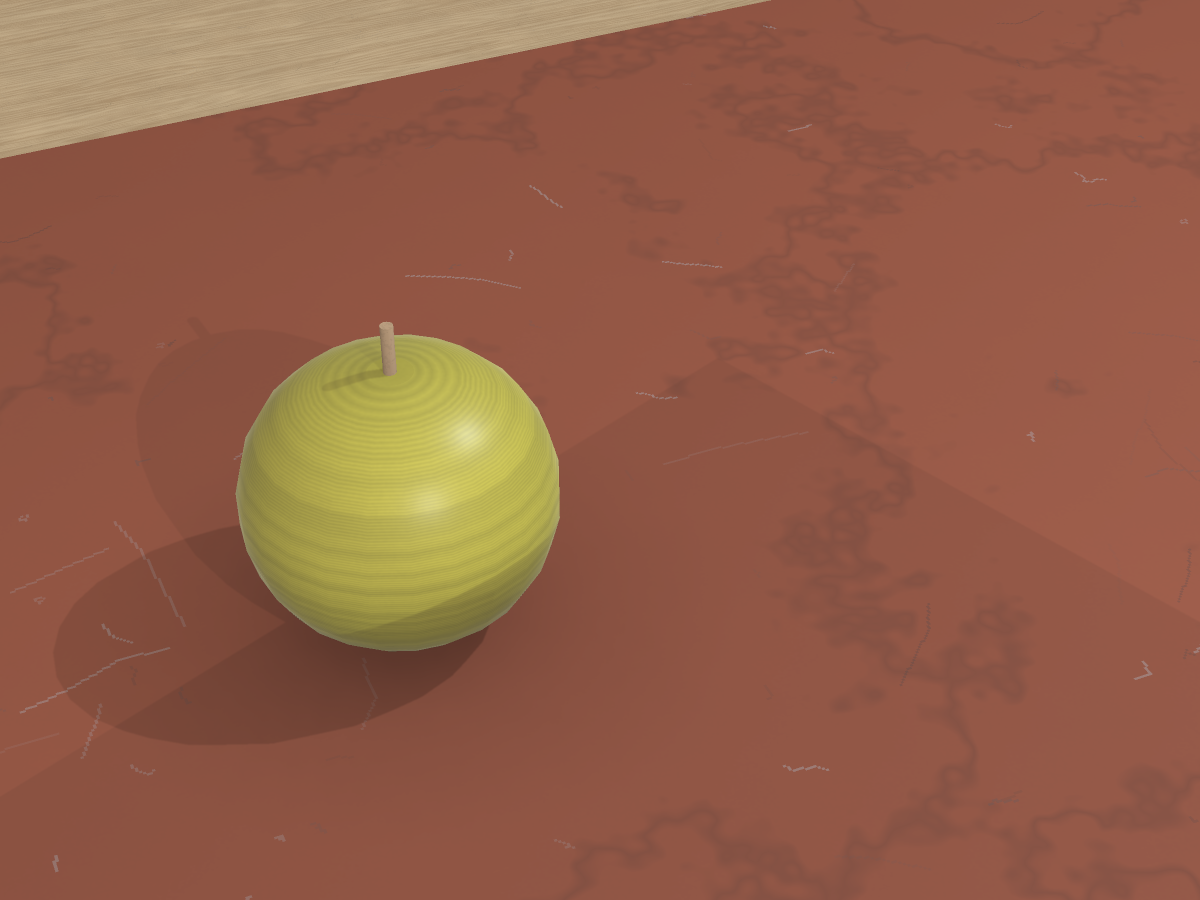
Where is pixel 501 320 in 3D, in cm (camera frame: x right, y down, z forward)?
(-2.3, -3.0, 51.4)

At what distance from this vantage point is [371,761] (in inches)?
15.84

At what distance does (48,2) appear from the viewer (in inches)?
101.50

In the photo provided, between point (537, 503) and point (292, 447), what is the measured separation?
0.05 meters

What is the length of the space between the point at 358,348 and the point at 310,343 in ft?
0.33

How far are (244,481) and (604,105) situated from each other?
223 millimetres

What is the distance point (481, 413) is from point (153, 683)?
0.08m

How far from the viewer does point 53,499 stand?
1.519 ft

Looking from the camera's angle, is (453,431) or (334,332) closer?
(453,431)

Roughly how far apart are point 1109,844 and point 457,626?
0.12m

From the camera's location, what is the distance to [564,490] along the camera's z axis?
0.46 meters

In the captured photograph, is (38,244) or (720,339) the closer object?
(720,339)

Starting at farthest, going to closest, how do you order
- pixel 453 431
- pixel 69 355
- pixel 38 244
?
1. pixel 38 244
2. pixel 69 355
3. pixel 453 431

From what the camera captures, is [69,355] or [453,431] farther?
[69,355]

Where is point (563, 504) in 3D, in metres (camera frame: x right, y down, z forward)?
(-0.008, 0.011, 0.460)

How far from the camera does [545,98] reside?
0.60 m

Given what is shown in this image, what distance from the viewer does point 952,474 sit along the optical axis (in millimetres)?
467

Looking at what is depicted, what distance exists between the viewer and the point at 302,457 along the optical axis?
39.4 centimetres

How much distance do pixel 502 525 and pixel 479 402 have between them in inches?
0.90

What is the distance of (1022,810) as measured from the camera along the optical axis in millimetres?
391

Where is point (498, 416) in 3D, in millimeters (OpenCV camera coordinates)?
(-18, -6, 401)

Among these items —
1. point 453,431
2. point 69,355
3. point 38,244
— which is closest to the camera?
point 453,431

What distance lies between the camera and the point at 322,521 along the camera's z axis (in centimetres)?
39.1
